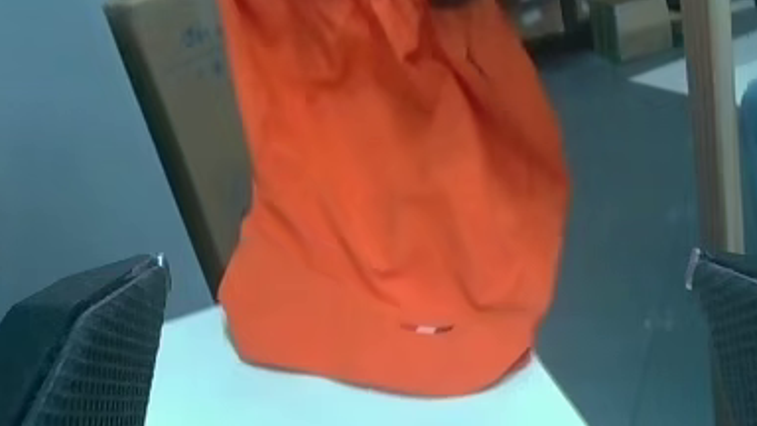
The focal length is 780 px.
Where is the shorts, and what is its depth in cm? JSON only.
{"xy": [381, 184], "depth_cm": 51.8}
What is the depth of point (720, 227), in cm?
70.8
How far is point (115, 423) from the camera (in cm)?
8.3
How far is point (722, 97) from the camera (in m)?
0.654
